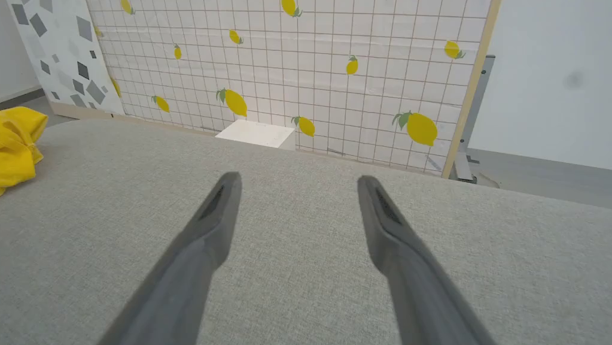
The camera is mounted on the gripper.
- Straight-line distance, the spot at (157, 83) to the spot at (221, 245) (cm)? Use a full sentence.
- As the crow flies, the spot at (157, 83) to the spot at (221, 245) is 113 cm.
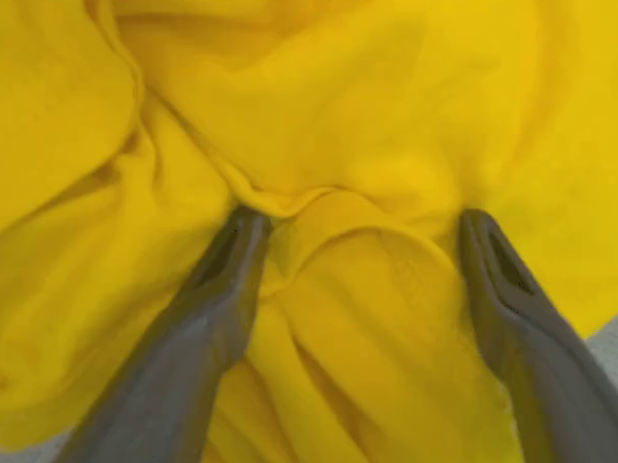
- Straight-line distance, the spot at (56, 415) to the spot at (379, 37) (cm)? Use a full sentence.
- As the crow flies, the spot at (56, 415) to the spot at (379, 37) is 9 cm.
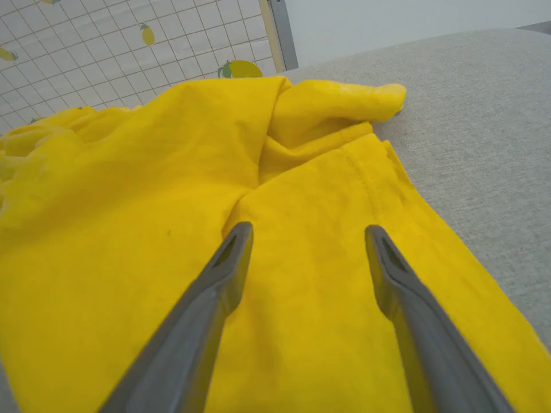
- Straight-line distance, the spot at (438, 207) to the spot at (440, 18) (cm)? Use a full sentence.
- As the crow flies, the spot at (438, 207) to the spot at (440, 18) is 103 cm.
